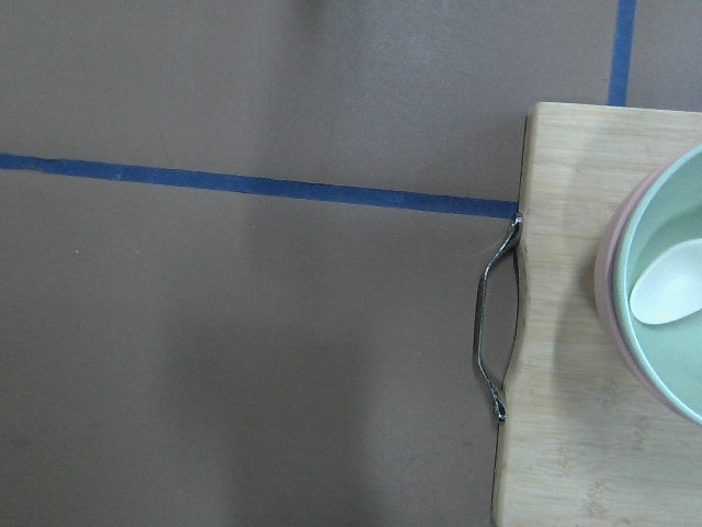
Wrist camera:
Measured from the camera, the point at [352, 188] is 30.1cm away.
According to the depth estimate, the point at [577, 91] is 29.4cm from the camera.
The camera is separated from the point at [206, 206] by 30.5cm.
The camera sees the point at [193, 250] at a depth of 30.6cm.
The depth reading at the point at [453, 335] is 29.8cm.
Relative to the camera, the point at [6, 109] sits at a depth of 31.2cm.
